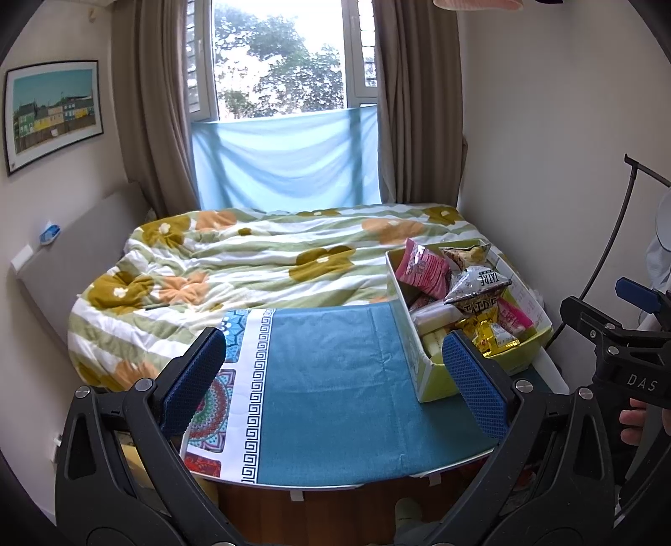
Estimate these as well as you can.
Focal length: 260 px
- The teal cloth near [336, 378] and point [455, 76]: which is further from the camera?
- point [455, 76]
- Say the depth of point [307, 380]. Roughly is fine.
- 46 cm
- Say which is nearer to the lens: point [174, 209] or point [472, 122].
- point [472, 122]
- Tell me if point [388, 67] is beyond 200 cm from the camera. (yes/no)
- no
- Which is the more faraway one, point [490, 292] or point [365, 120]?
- point [365, 120]
